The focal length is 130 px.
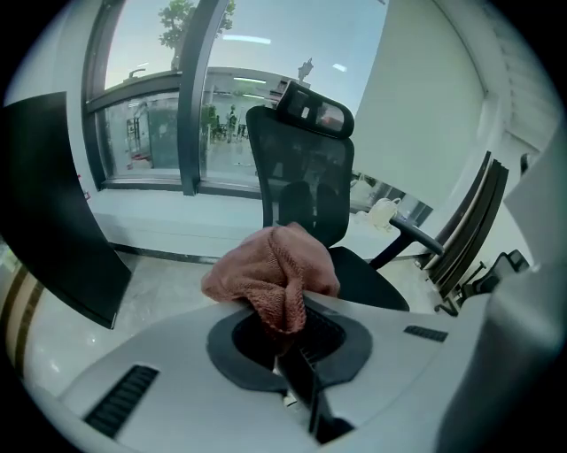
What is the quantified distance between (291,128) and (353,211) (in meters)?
0.93

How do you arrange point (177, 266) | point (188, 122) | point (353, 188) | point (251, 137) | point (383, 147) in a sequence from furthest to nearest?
point (353, 188) > point (177, 266) > point (383, 147) > point (188, 122) > point (251, 137)

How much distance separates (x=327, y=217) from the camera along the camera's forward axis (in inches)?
21.97

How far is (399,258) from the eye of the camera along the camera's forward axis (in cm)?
136.8

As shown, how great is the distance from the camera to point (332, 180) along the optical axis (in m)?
0.55

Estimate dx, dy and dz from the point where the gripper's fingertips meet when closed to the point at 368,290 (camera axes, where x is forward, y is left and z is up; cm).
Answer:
(33.1, -32.3, -20.0)

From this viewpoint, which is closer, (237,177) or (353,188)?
(237,177)

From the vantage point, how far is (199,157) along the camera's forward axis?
689 mm

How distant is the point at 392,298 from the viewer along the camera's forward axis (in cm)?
41.1

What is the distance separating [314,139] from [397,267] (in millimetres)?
1696

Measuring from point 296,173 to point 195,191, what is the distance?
66.0 cm

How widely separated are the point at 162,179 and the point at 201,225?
0.49 metres

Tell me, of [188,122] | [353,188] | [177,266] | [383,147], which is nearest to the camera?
[188,122]

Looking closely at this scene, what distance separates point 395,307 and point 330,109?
81.7 centimetres

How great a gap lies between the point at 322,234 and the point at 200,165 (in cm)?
82.7

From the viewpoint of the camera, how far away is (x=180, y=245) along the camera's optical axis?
681mm

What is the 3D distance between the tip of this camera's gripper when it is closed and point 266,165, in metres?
0.40

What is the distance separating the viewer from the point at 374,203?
4.173ft

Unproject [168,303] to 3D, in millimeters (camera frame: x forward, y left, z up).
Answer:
(578, 676, -463)

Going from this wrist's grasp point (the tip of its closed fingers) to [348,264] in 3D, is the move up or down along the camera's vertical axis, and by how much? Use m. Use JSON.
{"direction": "down", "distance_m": 0.121}

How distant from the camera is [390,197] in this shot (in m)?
1.08

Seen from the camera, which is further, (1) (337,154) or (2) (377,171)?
(2) (377,171)

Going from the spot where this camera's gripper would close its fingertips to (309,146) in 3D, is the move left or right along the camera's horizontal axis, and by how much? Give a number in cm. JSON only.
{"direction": "right", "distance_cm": 9.4}

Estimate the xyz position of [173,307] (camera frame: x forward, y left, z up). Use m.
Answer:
(0.575, 0.641, -0.477)

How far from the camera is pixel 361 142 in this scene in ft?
2.08

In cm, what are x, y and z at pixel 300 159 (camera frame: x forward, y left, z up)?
(46.5, -6.5, 24.7)
